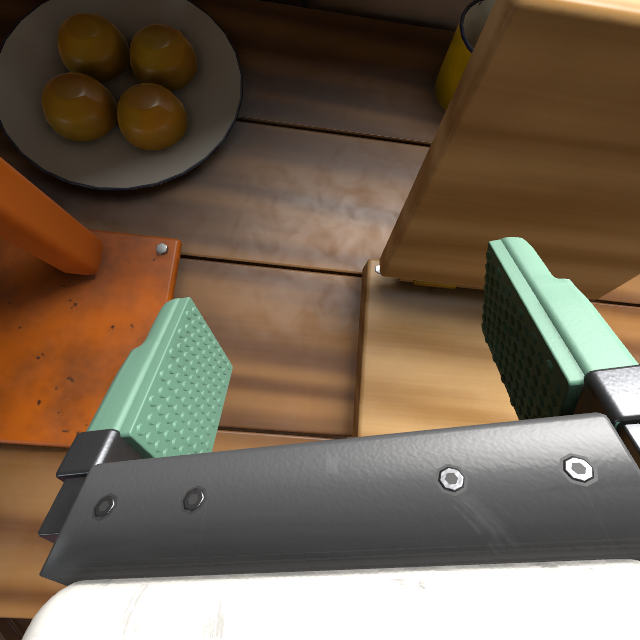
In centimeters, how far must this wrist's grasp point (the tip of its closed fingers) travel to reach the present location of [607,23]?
16.2

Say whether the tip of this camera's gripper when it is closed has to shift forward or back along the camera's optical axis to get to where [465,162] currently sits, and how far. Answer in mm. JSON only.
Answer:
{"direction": "forward", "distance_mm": 87}

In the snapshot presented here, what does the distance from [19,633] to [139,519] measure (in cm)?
108.5

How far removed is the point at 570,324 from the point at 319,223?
13.53 inches

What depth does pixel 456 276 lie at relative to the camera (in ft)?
1.075

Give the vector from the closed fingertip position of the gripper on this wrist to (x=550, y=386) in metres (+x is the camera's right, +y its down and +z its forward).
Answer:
(0.043, 0.017, -0.050)

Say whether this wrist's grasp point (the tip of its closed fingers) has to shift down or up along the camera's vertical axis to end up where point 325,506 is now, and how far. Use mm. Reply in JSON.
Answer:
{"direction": "down", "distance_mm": 32}

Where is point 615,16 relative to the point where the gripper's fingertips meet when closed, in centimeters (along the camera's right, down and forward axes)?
(11.2, -12.0, 2.0)

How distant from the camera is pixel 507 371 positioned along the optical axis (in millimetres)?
111

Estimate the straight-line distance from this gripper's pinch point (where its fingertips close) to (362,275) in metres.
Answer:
0.265

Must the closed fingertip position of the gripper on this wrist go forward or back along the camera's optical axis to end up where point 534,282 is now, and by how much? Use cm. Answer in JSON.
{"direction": "back", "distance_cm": 3.9}

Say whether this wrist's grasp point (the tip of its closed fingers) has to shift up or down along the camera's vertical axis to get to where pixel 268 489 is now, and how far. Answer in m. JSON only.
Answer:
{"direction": "down", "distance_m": 0.031}

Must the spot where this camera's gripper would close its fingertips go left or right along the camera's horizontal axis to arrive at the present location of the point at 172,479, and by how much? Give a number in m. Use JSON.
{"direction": "left", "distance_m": 0.034}

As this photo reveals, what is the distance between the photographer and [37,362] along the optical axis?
34.0 cm

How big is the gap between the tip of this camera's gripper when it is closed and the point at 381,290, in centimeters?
24.1

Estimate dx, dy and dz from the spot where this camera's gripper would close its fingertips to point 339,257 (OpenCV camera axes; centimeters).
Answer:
(1.4, -6.4, 26.7)

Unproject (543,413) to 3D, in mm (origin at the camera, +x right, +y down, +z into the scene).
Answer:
(52, 22, 88)

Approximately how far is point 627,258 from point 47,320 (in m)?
0.494

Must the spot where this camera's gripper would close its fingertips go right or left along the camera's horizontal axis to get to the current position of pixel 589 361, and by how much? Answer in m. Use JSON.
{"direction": "right", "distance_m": 0.045}

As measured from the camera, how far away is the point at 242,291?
1.253 ft
